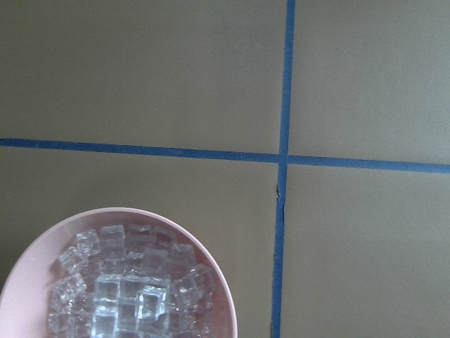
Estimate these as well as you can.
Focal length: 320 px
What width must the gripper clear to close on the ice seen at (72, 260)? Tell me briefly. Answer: roughly 22 millimeters
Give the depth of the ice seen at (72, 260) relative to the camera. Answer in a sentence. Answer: I'd say 321 millimeters.
